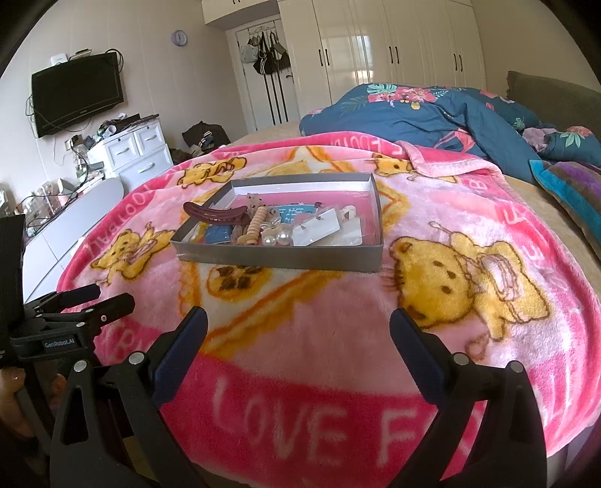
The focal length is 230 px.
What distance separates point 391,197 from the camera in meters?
0.39

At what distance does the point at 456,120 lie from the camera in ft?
1.58

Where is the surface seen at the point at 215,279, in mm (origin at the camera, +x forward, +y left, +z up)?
(287, 109, -43)

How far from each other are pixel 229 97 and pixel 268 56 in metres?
0.84

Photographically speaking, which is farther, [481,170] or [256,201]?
[481,170]

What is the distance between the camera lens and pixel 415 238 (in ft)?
0.96

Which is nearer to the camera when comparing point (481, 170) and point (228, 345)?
point (228, 345)

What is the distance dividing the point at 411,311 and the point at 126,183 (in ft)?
5.22

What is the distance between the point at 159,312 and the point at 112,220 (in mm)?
427

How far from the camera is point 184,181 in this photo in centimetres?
63.1

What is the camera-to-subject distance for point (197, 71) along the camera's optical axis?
1.91 meters

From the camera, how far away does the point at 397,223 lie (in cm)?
32.5

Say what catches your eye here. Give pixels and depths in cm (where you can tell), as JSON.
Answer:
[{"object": "shallow grey box", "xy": [278, 257], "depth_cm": 27.7}, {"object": "dark red hair clip", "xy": [216, 216], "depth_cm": 34.1}, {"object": "TV", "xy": [77, 92]}]

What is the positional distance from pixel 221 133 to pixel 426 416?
253.1 cm

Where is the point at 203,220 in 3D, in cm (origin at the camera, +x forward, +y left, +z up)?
(33.7, 14.8, 4.1)

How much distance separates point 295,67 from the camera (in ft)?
6.82

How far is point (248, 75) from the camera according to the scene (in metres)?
2.68
